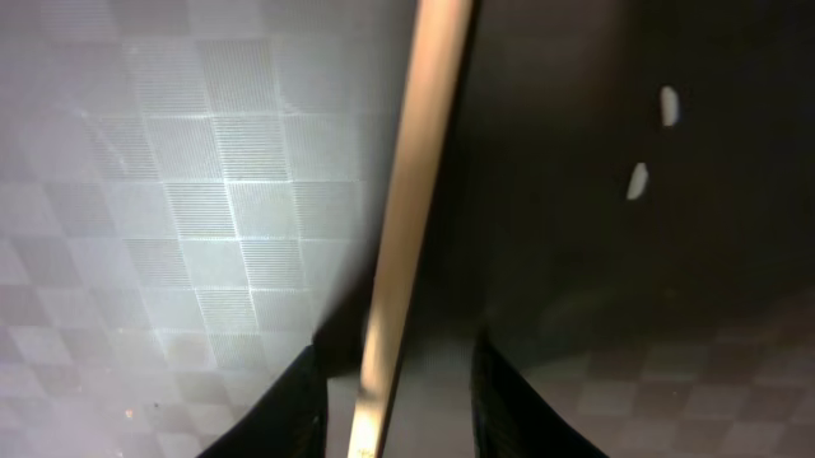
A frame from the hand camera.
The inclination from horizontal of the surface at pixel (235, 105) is 0 deg.
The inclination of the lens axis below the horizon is 63 deg.
